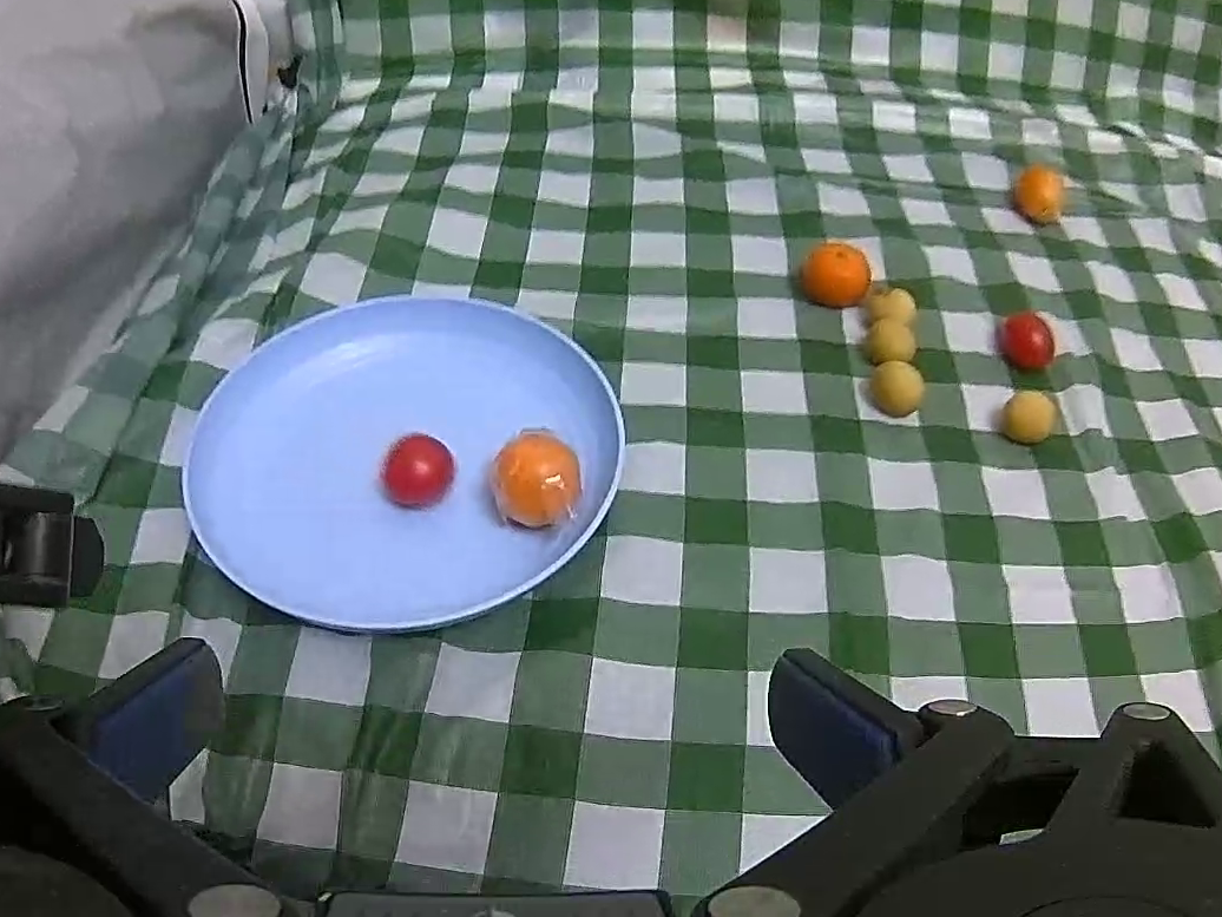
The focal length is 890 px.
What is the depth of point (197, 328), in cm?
46.0
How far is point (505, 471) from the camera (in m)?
0.37
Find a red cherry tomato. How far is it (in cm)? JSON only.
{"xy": [421, 466], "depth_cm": 37.6}
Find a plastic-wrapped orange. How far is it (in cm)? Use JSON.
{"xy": [533, 471], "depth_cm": 36.4}
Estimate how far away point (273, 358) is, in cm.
43.8
